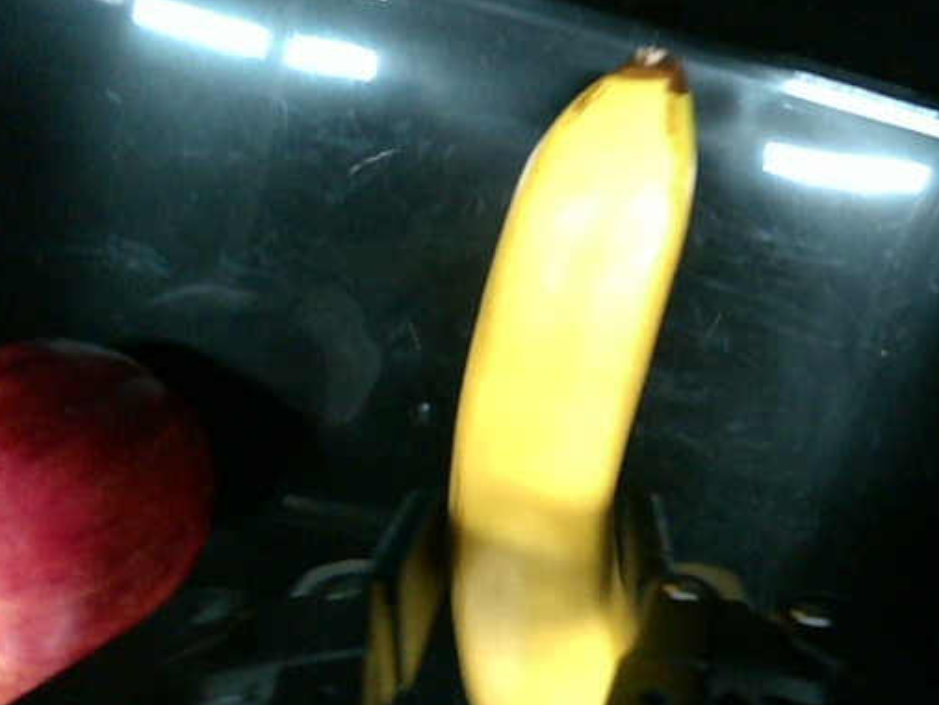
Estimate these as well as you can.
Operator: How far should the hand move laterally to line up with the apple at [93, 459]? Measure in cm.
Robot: Left 8.2 centimeters.
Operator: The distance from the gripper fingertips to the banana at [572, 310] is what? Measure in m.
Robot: 0.068 meters.
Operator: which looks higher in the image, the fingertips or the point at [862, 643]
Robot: The fingertips.
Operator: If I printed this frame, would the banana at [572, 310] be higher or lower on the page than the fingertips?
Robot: Higher.
